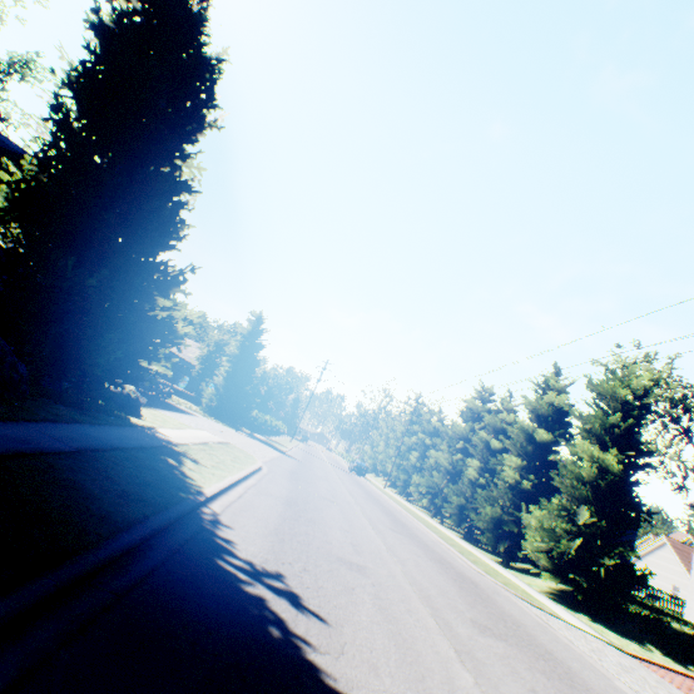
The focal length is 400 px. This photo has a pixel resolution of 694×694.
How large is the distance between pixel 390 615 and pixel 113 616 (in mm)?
4255

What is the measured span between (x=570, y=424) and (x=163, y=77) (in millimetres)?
25703

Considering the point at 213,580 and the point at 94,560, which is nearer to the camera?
the point at 94,560

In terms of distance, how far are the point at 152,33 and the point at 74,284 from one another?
855cm

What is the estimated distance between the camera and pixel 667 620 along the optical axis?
1660 cm

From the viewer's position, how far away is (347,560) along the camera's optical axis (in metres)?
8.07

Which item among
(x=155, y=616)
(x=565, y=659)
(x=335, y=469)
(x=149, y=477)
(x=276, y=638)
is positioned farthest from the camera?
(x=335, y=469)

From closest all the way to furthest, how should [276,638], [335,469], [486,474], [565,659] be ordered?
[276,638] → [565,659] → [486,474] → [335,469]

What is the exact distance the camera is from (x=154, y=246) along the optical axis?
12.1 m

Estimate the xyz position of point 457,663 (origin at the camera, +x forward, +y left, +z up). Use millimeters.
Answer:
(5540, -1452, -4169)

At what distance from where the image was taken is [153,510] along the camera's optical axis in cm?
545

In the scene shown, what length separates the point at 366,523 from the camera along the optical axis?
46.5 feet

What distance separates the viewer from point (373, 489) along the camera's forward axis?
1471 inches

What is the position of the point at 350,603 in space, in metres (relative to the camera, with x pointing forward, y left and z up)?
(5.85, -0.03, -3.62)

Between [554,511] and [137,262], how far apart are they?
1941 centimetres

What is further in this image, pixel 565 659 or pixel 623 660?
pixel 623 660

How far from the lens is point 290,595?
5.13 metres

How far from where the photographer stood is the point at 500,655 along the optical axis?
6692 millimetres

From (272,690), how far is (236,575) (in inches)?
75.8

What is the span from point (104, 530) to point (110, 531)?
0.07 metres

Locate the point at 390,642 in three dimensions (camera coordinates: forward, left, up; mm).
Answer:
(5177, -527, -3662)

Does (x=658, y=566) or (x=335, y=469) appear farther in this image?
(x=658, y=566)

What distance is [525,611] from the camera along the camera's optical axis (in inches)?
453
